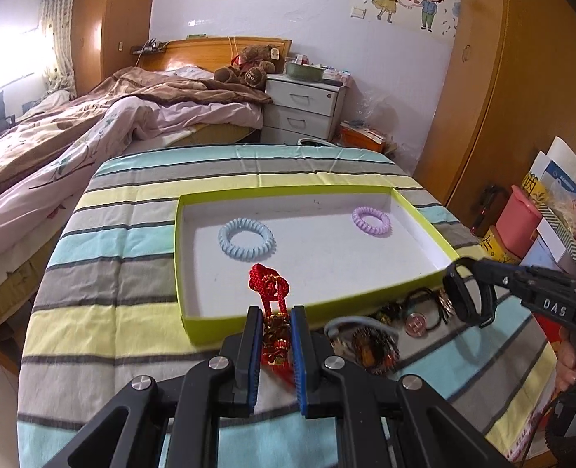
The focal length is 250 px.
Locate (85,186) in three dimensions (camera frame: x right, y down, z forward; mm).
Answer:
(-524, -135, 497)

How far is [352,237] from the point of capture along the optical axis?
0.925 ft

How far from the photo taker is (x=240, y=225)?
261 mm

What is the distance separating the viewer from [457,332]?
198 mm

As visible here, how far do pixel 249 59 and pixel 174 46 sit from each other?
0.92 meters

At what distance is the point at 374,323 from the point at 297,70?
134.6 cm

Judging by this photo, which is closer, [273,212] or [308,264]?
[308,264]

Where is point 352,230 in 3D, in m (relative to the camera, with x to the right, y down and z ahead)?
(0.076, -0.005, 0.293)

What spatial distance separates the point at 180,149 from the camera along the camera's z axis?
39.7 centimetres

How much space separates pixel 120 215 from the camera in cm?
25.0

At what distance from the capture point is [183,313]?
0.14 meters

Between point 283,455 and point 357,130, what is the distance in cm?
162.4

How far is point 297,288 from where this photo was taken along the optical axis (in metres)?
0.21

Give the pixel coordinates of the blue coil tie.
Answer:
(247, 240)

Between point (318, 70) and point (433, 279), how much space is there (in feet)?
4.24

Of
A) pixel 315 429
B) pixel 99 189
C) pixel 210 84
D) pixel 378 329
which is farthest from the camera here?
pixel 210 84

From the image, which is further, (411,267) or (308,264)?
(411,267)

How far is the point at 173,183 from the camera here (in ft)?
1.06

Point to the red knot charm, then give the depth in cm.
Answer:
(271,290), 13.4 cm

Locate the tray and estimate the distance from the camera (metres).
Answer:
[425, 279], 0.213 metres
